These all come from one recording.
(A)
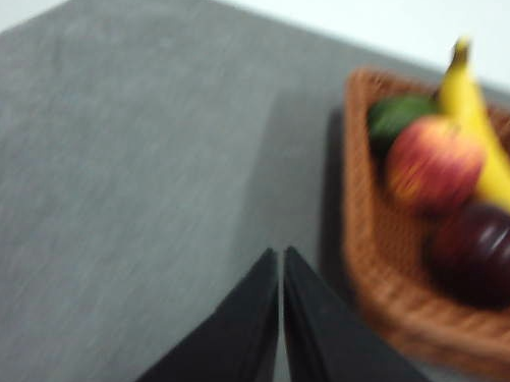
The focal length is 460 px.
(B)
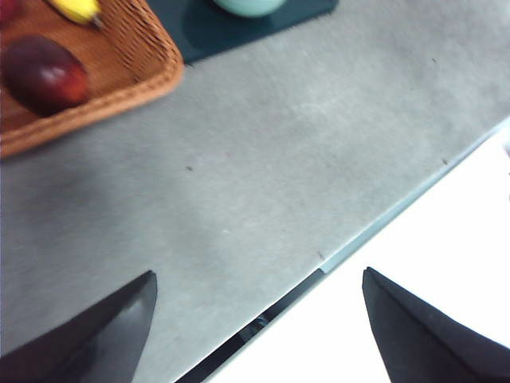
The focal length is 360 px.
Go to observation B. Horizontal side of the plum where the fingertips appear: right
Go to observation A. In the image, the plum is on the right.
